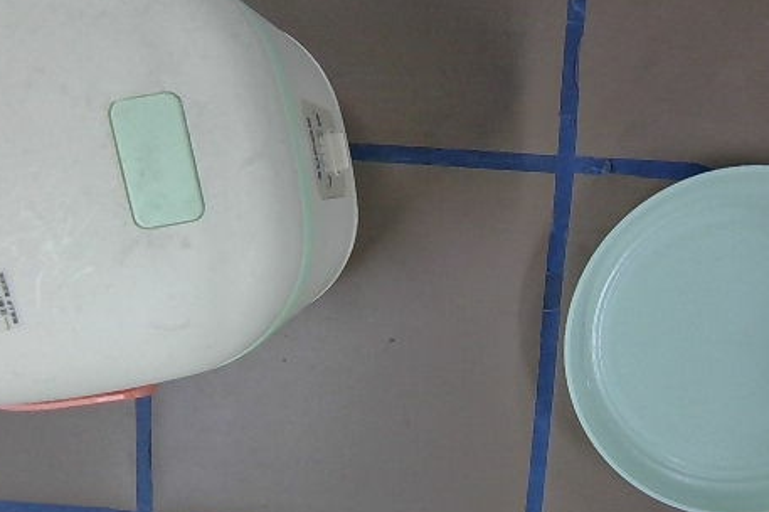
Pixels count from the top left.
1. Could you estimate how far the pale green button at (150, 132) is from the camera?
0.271 m.
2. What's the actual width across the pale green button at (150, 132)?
0.026 m.
